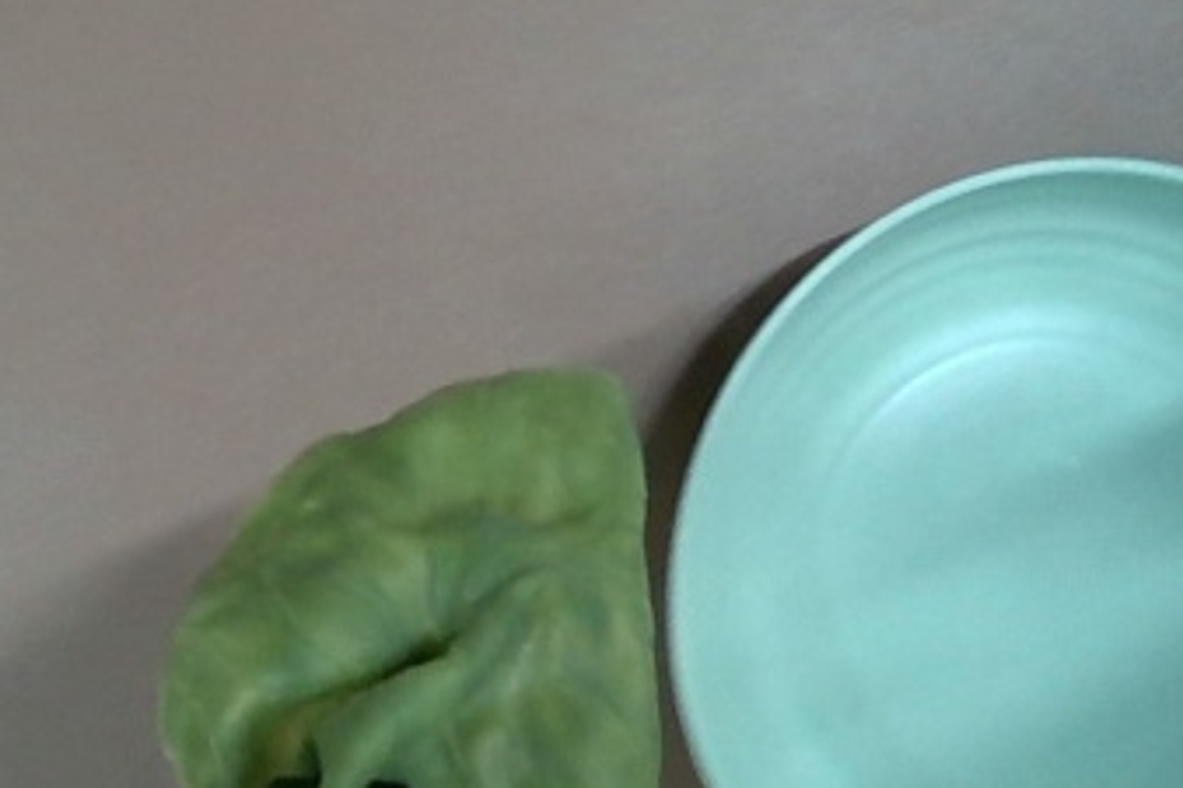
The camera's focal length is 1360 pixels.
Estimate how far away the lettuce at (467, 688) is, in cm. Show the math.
Physical size ≈ 5.9 cm
Edge pixels: (158, 709), (657, 676)
Size in pixels = sqrt((657 - 158)^2 + (709 - 676)^2) = 500 px
Distance from the camera = focal length * physical size / size in pixels = 1360 * 5.9 / 500 = 16.0 cm
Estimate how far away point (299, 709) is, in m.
0.154
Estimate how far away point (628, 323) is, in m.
0.316
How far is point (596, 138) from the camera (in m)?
0.319
